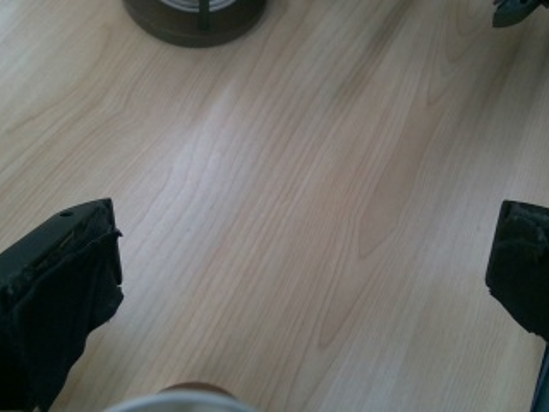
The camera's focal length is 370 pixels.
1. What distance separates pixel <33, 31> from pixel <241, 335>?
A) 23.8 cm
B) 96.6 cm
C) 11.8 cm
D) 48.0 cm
A
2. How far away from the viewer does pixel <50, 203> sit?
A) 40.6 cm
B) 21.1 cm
B
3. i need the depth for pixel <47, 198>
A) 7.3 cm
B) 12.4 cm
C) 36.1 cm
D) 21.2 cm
D
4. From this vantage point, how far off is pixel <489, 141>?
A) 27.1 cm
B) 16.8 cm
A
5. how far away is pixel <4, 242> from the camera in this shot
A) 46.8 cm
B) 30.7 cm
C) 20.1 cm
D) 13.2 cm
C
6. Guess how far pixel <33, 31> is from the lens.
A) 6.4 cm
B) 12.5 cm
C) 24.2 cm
C
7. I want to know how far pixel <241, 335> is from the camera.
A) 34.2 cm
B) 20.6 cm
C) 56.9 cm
B
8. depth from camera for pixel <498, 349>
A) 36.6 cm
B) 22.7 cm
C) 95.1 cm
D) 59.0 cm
B
